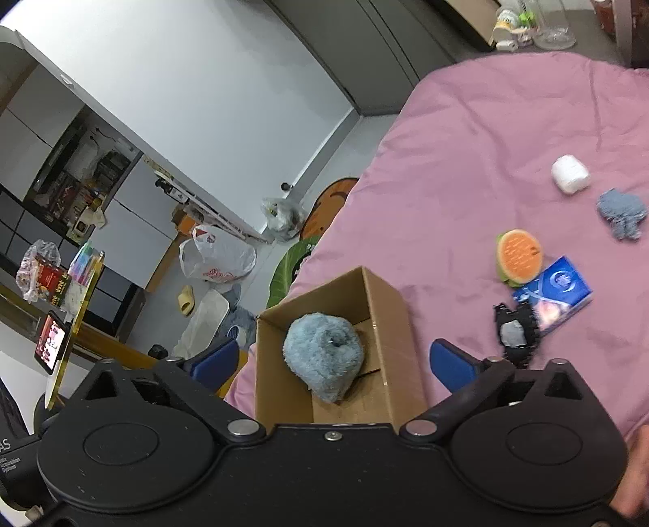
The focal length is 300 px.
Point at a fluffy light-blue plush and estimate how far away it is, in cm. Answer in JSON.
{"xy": [323, 355], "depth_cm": 28.5}
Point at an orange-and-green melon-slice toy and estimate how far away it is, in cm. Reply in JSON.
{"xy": [520, 256], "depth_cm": 25.7}
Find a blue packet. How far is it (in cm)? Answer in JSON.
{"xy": [554, 294], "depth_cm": 22.4}
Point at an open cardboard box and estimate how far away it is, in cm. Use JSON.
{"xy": [390, 300], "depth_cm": 30.0}
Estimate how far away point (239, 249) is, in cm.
137.5
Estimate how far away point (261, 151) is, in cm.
130.4
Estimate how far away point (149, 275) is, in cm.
212.8
